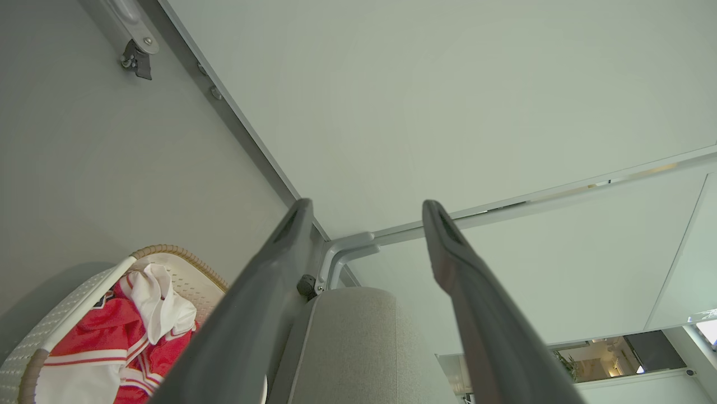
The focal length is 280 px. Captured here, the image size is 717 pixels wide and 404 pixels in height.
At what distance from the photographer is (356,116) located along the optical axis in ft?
2.264

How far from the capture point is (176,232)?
1.770 feet

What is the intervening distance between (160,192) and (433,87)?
62.2 centimetres

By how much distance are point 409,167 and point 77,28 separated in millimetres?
753

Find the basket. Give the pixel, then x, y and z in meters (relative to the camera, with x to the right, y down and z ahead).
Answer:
(84, 303), at (-0.273, 0.109, 0.257)

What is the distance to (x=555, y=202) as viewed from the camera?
805mm

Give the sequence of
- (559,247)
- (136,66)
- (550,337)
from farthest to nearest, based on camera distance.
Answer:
(550,337) > (559,247) > (136,66)

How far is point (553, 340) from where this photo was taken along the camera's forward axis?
4.196 ft

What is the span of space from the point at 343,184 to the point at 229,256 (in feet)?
1.186

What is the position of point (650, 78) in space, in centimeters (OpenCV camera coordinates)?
(64.8, -25.5, 56.9)

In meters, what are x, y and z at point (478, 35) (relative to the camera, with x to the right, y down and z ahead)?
(0.248, -0.328, 0.560)

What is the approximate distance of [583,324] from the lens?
1.197m

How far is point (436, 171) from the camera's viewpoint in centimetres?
77.4

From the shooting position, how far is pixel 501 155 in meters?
0.728

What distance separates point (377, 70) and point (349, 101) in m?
0.097

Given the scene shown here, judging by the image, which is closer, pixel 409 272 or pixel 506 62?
pixel 506 62

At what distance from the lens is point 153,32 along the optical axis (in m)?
0.600

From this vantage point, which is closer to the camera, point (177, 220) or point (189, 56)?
point (177, 220)
